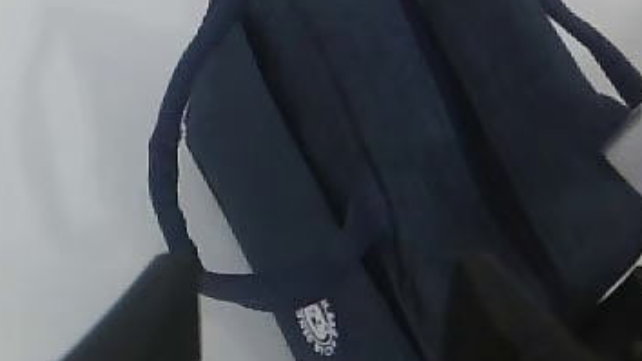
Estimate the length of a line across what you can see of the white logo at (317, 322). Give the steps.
Actual span ≈ 2.1 cm
Opposite edges: (311, 304), (329, 354)
Span in the image = sqrt((329 - 311)^2 + (354 - 304)^2) = 53 px
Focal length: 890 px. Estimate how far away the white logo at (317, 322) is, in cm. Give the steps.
Depth = focal length * actual span / span in the image = 890 * 2.1 / 53 = 35.3 cm
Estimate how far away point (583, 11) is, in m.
0.585
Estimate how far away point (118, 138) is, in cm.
51.0
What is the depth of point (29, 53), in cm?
53.8
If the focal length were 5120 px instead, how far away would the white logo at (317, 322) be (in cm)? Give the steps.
Depth = focal length * actual span / span in the image = 5120 * 2.1 / 53 = 202.9 cm
